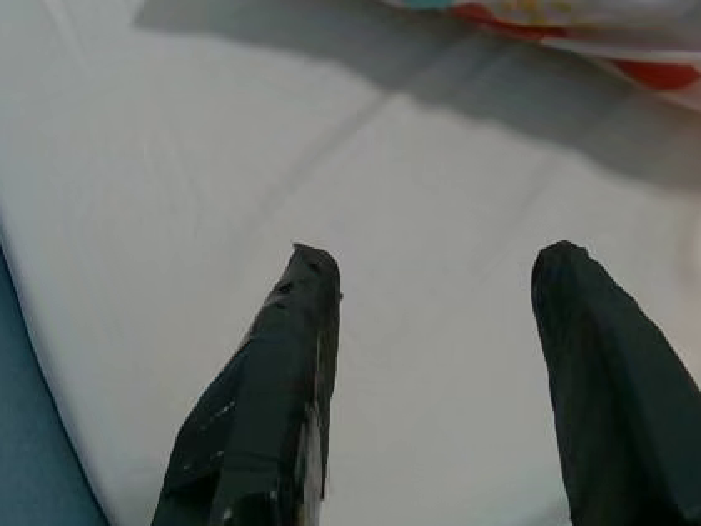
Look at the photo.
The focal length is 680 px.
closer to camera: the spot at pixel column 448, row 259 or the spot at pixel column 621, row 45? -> It's the spot at pixel column 621, row 45.
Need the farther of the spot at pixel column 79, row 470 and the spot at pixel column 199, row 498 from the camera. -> The spot at pixel column 79, row 470 is deeper.
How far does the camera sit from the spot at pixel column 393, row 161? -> Maybe 14.8 inches.
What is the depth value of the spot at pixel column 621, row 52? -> I'd say 11.9 inches.
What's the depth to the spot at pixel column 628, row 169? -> The camera is 13.7 inches from the spot at pixel column 628, row 169.
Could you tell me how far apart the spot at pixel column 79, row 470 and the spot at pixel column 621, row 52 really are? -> Close to 13.4 inches.
